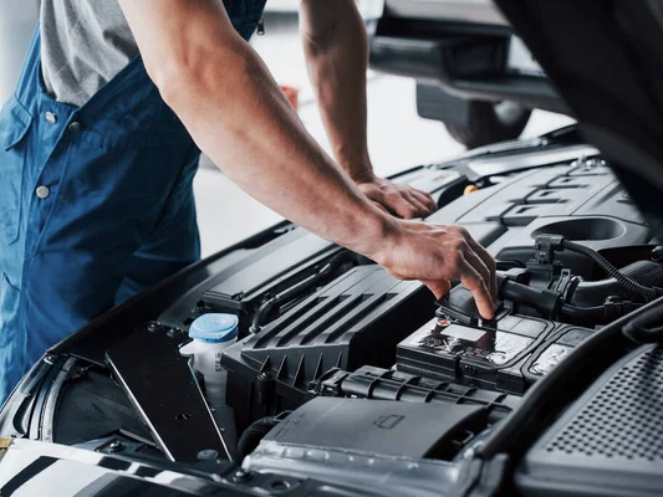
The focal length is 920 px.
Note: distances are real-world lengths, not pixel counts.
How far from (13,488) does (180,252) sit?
2.72 feet

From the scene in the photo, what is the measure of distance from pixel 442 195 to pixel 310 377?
2.56 ft

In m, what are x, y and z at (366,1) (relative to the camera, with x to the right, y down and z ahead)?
(0.12, -0.82, 3.04)

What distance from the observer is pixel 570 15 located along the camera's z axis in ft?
2.17

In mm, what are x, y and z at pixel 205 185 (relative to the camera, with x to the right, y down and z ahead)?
(-544, -272, 3988)

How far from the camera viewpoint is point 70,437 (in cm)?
124

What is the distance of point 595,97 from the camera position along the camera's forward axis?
2.22 feet

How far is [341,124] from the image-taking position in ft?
6.03

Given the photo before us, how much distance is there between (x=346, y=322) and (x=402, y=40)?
5.85ft

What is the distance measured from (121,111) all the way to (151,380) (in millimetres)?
453

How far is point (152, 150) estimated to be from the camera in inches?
60.0

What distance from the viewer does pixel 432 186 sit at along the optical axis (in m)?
1.94

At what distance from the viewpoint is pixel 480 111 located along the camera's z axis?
11.8 feet

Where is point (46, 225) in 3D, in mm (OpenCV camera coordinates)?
(-478, -39, 1546)

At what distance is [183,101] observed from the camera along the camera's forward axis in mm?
1160

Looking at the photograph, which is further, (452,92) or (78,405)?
(452,92)

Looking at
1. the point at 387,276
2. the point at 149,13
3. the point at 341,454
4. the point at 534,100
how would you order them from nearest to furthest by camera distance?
the point at 341,454 < the point at 149,13 < the point at 387,276 < the point at 534,100

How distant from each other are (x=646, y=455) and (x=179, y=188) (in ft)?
3.58

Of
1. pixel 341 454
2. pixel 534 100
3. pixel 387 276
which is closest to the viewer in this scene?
pixel 341 454

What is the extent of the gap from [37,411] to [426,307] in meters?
0.57

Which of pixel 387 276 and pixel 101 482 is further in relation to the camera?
pixel 387 276

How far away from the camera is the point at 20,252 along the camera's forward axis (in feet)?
5.22

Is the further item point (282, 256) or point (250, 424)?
point (282, 256)
